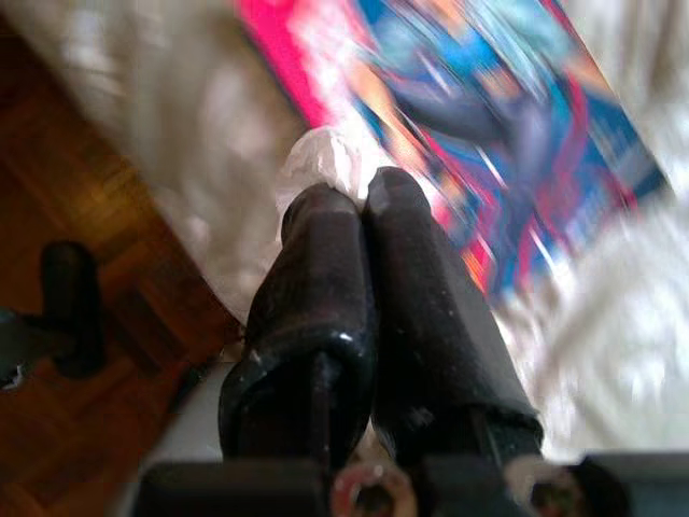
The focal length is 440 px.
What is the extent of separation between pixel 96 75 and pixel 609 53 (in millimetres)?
275

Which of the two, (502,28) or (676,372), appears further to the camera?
(676,372)

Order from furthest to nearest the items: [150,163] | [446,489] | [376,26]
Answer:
[150,163] > [376,26] > [446,489]

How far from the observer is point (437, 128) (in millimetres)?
214

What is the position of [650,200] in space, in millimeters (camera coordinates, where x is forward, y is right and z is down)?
(224, 160, -27)

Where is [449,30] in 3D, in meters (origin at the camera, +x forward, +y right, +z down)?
(0.210, 0.052, -0.108)

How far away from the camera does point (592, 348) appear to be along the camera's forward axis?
25.6 centimetres

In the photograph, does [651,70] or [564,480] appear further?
[651,70]

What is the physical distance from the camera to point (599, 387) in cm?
26.0

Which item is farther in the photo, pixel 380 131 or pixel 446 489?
pixel 380 131

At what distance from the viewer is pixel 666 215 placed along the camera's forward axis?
0.250m

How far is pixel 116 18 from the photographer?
220 mm

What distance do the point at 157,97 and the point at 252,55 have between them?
0.057 metres

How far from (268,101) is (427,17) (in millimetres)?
87

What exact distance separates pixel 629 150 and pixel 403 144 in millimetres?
117

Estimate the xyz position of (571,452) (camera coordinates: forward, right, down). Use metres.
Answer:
(0.261, 0.138, 0.120)

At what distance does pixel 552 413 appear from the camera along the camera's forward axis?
0.845 feet

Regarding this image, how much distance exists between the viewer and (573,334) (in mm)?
253

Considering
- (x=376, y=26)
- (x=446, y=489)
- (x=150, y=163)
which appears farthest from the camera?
(x=150, y=163)

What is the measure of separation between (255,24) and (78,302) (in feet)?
1.977

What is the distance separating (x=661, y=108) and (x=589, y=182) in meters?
0.066

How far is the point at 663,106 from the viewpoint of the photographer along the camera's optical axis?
0.237 m

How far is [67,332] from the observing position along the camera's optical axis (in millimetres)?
655
